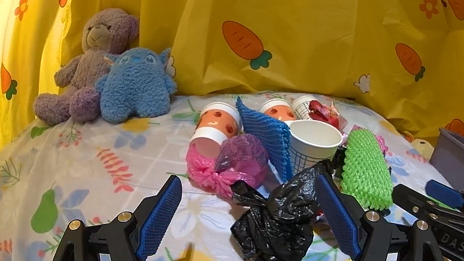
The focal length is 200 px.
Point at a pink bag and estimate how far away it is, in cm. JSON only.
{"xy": [243, 159], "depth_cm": 20.1}
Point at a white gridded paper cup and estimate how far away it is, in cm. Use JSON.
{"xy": [311, 131], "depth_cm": 23.6}
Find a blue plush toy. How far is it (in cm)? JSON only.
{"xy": [137, 86], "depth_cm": 36.6}
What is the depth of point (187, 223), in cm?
18.2
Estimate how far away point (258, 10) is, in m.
0.45
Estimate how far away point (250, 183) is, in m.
0.20
